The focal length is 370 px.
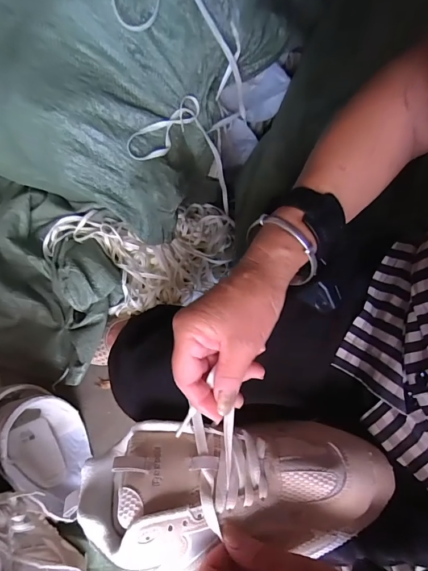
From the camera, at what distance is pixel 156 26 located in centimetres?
60.9

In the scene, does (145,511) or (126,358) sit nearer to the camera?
(145,511)

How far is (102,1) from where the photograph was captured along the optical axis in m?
0.60

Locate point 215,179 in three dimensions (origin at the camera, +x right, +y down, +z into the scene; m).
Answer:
(0.006, -0.191, 0.743)

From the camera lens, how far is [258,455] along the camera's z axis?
0.922 ft

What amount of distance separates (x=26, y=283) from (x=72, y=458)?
0.39m

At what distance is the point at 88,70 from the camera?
2.020ft

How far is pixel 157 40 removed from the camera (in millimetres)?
622

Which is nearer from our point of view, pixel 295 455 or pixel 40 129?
pixel 295 455

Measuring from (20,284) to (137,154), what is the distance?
0.41 metres

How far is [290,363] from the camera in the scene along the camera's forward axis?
1.087 ft

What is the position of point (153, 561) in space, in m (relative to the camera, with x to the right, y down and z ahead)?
(-0.045, 0.207, 0.244)

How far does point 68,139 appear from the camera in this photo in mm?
594

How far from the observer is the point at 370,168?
31.1 cm

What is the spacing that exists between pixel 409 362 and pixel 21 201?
0.86 metres

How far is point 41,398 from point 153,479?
487 millimetres

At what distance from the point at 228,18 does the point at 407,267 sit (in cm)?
49.0

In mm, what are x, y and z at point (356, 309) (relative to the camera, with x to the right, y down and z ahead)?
(139, 27, 351)

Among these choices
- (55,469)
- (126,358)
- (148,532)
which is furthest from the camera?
(55,469)

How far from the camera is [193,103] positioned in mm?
650

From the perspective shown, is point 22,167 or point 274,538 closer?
point 274,538

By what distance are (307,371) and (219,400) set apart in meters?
0.11

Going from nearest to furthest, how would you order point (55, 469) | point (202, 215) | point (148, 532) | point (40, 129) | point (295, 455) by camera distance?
point (148, 532) → point (295, 455) → point (40, 129) → point (55, 469) → point (202, 215)
